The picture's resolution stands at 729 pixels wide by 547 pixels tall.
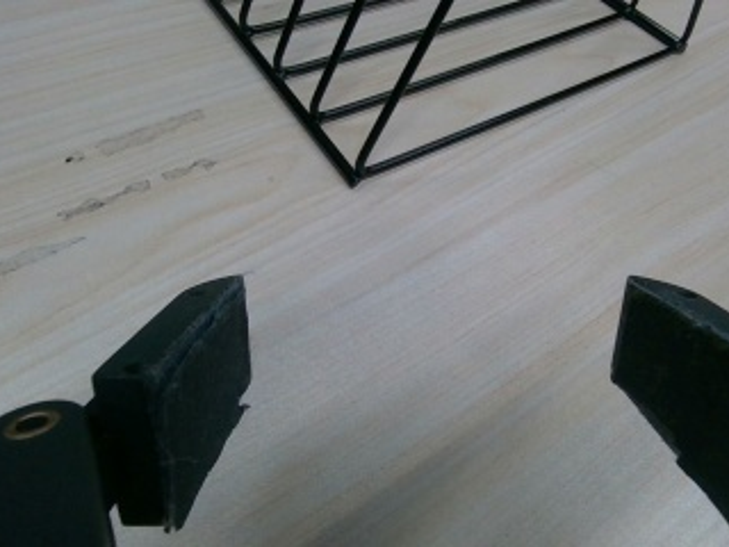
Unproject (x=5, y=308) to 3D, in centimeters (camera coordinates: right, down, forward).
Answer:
(-10.4, 1.0, 14.8)

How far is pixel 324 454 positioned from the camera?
0.130 meters

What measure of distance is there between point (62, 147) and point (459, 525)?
0.592 ft

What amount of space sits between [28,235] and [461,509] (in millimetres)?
154

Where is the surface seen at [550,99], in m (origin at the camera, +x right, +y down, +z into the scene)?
(0.081, -0.076, 0.211)

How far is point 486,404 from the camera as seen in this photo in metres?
0.138

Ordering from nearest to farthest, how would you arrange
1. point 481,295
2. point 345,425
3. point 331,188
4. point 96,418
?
point 96,418
point 345,425
point 481,295
point 331,188

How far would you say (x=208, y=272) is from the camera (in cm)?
15.7

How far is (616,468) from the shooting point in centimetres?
13.0

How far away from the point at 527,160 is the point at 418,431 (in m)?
0.116

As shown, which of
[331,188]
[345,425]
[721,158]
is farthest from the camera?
[721,158]

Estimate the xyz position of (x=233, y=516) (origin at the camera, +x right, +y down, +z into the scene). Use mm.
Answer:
(-32, 59, 121)

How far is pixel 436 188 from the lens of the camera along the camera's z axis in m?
0.181

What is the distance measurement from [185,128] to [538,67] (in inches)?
6.20

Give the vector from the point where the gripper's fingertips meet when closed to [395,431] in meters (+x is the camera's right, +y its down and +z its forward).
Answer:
(-0.007, 0.035, 0.020)

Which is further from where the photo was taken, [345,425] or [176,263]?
[176,263]

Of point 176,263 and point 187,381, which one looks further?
point 176,263

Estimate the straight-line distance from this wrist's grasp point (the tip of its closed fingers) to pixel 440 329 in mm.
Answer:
40

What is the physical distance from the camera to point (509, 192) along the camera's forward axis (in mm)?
182

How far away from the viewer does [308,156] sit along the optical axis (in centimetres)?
18.6

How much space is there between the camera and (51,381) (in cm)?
13.7

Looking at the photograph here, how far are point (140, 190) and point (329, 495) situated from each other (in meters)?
0.119

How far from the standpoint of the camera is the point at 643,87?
0.222 m

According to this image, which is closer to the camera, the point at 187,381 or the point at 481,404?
the point at 187,381

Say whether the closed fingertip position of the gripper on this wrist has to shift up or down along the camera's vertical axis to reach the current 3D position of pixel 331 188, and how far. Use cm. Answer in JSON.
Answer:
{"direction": "up", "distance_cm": 3.8}

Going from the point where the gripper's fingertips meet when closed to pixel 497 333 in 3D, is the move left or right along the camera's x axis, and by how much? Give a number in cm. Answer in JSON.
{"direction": "right", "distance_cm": 2.6}

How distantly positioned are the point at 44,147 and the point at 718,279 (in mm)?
243
